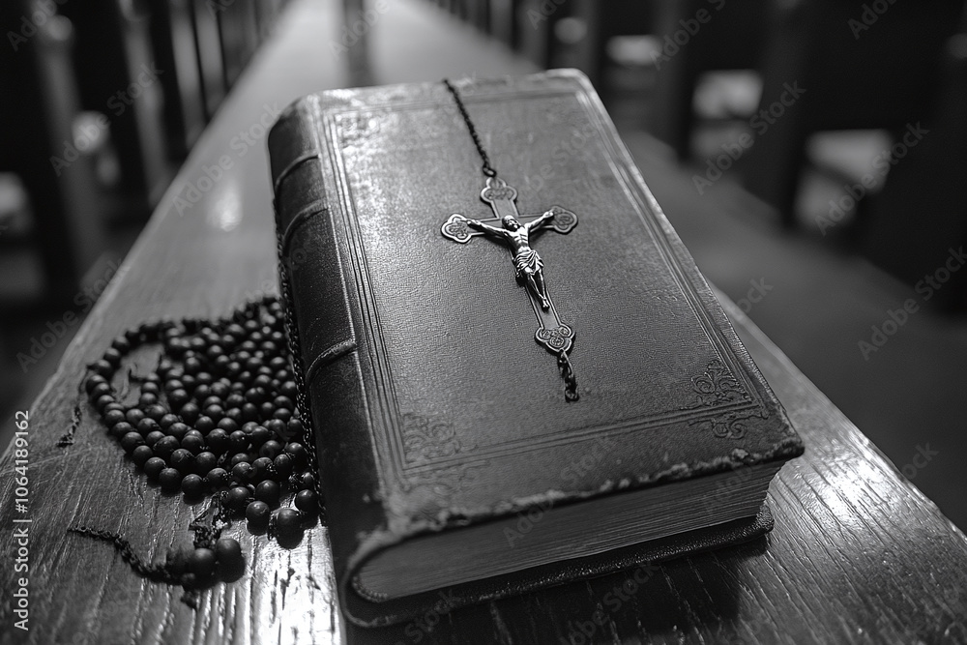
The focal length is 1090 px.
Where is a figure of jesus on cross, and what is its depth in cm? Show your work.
Location: (521, 249)
Edge pixels: (503, 218), (549, 307)
Span in the image = √((549 - 503)² + (307 - 218)²) = 100 px
Real span ≈ 3.1 cm
Distance = focal length · real span / span in the image = 1090 · 3.1 / 100 = 33.8 cm
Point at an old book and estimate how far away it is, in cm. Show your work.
Location: (489, 349)
Edge pixels: (350, 90), (632, 562)
Span in the image = √((632 - 350)² + (562 - 90)²) = 550 px
Real span ≈ 15.5 cm
Distance = focal length · real span / span in the image = 1090 · 15.5 / 550 = 30.7 cm
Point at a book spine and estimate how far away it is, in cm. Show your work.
Location: (323, 325)
Edge pixels: (292, 108), (342, 572)
Span in the image = √((342 - 292)² + (572 - 108)²) = 467 px
Real span ≈ 13.7 cm
Distance = focal length · real span / span in the image = 1090 · 13.7 / 467 = 32.0 cm
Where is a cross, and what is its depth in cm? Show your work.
Location: (501, 210)
Edge pixels: (487, 179), (569, 349)
Span in the image = √((569 - 487)² + (349 - 179)²) = 189 px
Real span ≈ 5.9 cm
Distance = focal length · real span / span in the image = 1090 · 5.9 / 189 = 34.0 cm
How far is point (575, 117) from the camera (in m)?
0.39
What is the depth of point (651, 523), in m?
0.30
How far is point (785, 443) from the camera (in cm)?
29.4
